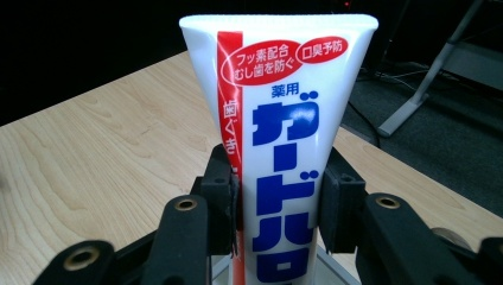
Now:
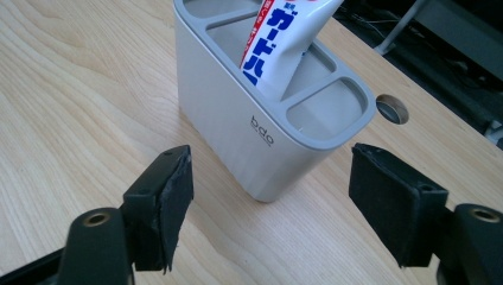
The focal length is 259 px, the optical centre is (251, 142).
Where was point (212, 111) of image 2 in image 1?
out of view
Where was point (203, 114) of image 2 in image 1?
out of view
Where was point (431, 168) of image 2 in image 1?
out of view
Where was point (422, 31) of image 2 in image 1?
[455, 76]
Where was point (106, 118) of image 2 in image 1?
out of view
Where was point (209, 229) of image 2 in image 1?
out of view
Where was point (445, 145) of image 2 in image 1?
out of view
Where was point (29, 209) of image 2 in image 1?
out of view
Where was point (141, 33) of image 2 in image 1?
[157, 207]
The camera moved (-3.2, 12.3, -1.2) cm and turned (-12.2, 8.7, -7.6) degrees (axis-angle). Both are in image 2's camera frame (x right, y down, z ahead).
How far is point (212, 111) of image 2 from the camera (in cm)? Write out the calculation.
In image 1: out of view, so can't triangulate
Depth by eye ≈ 20.1 cm
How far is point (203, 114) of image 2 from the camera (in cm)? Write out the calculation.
In image 1: out of view, so can't triangulate
Depth by eye ≈ 21.8 cm
